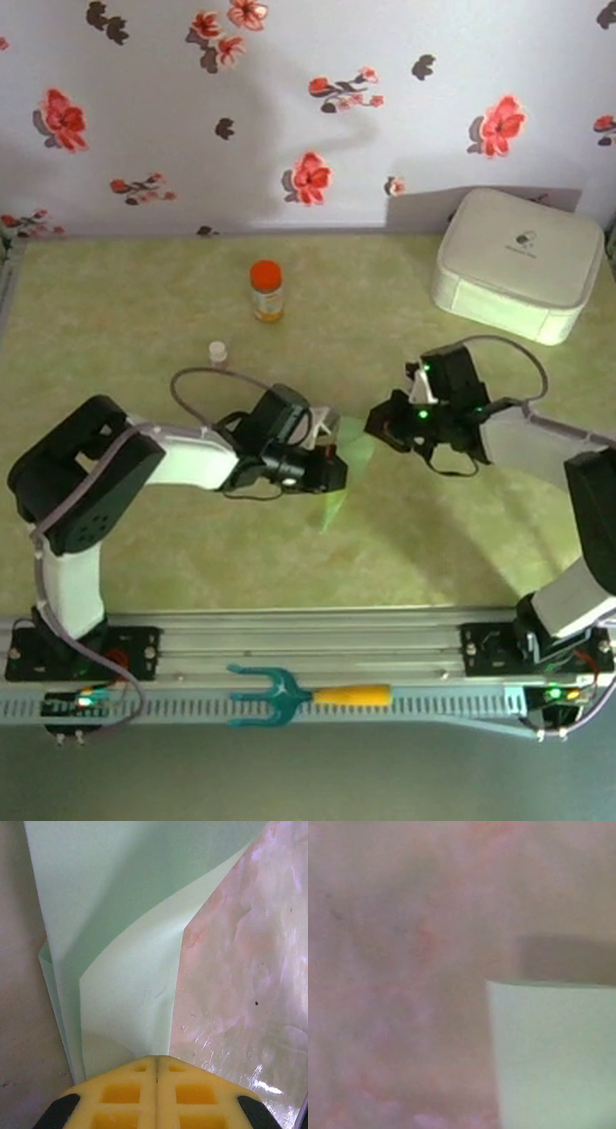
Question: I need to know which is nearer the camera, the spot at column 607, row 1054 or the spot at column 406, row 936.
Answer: spot at column 607, row 1054

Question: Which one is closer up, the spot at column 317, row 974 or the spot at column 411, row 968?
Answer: spot at column 411, row 968

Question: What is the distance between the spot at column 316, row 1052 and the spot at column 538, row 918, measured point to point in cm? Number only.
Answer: 12.9

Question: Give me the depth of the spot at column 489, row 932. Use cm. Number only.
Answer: 15.9

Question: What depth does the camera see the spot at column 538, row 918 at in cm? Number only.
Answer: 14.6

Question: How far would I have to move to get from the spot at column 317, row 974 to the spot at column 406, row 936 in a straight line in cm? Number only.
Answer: 6.0

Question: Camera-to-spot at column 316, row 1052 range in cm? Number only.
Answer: 23.9

